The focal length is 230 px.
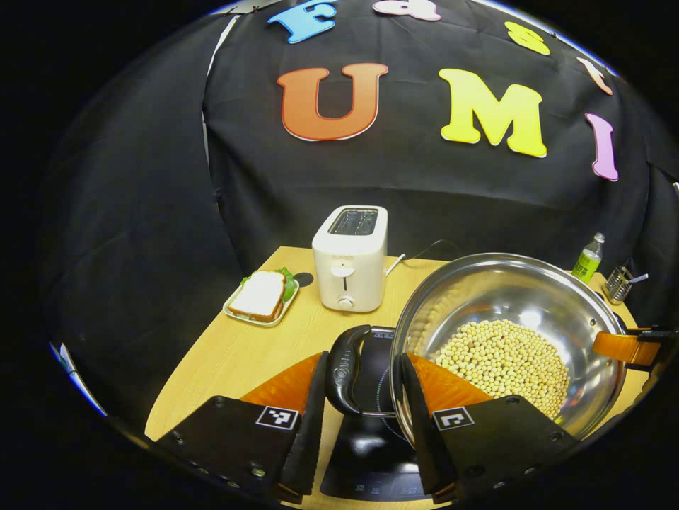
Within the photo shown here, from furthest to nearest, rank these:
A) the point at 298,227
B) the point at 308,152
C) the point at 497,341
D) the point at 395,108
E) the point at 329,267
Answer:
the point at 298,227
the point at 308,152
the point at 395,108
the point at 329,267
the point at 497,341

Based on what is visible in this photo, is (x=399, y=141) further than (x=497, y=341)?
Yes

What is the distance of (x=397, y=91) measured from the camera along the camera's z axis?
431 mm

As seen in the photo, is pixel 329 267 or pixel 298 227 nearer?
pixel 329 267

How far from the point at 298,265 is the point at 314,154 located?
344 mm

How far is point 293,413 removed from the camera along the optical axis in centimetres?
6.4

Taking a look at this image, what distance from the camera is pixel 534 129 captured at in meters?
0.361

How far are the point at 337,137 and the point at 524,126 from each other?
0.545 m

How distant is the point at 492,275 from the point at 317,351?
0.930 ft

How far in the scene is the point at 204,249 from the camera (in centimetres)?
64.8

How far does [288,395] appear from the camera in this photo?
0.082 metres

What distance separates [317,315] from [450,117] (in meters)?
0.632

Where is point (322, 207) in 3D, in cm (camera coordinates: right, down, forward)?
(-5.1, -15.6, 64.2)

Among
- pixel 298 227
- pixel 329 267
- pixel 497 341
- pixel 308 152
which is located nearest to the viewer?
pixel 497 341

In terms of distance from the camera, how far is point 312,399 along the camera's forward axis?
0.266ft

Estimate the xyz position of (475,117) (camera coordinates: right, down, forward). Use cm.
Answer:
(34.9, -43.3, 42.0)

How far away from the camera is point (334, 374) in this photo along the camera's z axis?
109mm

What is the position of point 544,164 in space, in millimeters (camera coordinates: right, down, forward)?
(597, -320, 413)

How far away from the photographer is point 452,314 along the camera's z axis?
0.638 ft

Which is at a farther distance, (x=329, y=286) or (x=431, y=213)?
(x=431, y=213)

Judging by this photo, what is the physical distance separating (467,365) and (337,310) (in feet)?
0.941

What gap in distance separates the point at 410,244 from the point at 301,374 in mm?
600

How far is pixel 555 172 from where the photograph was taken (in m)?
0.399
